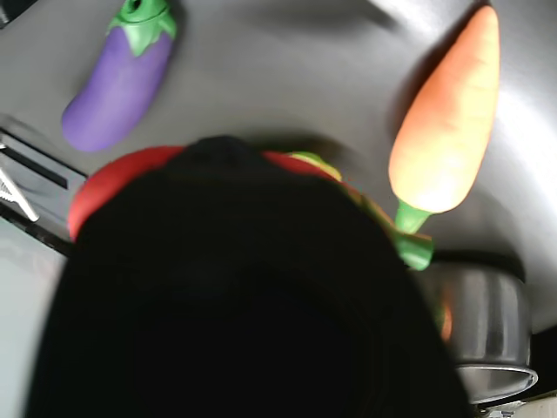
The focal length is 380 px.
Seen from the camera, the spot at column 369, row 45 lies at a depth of 16.3cm.
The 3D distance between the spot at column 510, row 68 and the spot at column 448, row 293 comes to 17.7cm.
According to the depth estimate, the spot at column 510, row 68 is 14.6cm from the camera.
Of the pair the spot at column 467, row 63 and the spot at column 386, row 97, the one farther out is the spot at column 386, row 97.
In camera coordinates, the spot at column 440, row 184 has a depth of 17.0cm.
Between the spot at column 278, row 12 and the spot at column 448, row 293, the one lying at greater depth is the spot at column 448, row 293.
